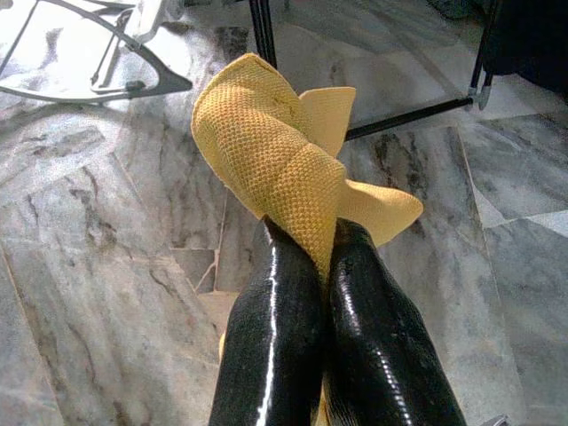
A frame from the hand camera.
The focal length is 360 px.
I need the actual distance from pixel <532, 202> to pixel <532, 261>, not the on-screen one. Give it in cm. The distance separating pixel <532, 202> and pixel <532, 261> is roughly 15.7 centimeters.
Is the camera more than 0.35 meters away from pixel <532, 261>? Yes
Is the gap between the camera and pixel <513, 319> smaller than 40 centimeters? No
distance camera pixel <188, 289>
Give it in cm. Relative to the camera, pixel <188, 289> sits at a depth of 72.8 centimeters.
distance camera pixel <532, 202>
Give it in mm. The depth of pixel <532, 202> is 862 millimeters.
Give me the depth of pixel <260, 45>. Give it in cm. From the viewpoint of this photo, pixel <260, 45> is 66.5 centimeters away.
